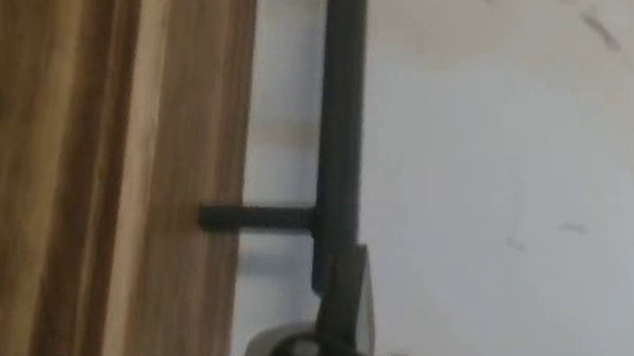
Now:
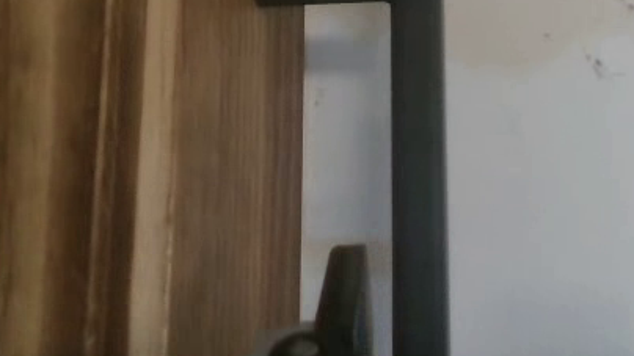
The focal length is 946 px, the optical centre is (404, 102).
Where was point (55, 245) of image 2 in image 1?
[85, 22]
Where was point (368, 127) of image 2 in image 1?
[306, 33]
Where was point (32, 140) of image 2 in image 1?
out of view
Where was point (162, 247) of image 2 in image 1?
[159, 40]
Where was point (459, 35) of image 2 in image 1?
out of view
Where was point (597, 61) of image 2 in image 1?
out of view
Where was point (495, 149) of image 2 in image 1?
[405, 52]
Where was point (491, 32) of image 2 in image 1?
out of view
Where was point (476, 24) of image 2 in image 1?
out of view
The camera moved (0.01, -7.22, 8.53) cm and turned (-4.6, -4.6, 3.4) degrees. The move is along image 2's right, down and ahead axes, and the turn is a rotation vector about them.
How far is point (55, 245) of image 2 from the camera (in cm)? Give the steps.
Same point in image 1: (85, 22)
Lens distortion: small
Without the rotation = (85, 22) rotated by (4.6, 4.6, -3.4) degrees = (159, -36)
Parallax in y = -36 - 245 = -281 px
Pixels from centre = -36 - 102 = -138 px
Depth = (focal length × move down - pixels from centre × move ahead) / parallax = (946 × (-7.22) - (-138) × 8.53) / (-281) = (-6830.12 - (-1177.14)) / (-281) = -5652.98 / (-281) = 20.1 cm
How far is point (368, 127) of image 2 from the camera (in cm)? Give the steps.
Same point in image 1: (306, 33)
Lens distortion: small
Without the rotation = (306, 33) rotated by (4.6, 4.6, -3.4) degrees = (376, -40)
Parallax in y = -40 - 127 = -167 px
Pixels from centre = -40 - 102 = -142 px
Depth = (focal length × move down - pixels from centre × move ahead) / parallax = (946 × (-7.22) - (-142) × 8.53) / (-167) = (-6830.12 - (-1211.26)) / (-167) = -5618.86 / (-167) = 33.6 cm
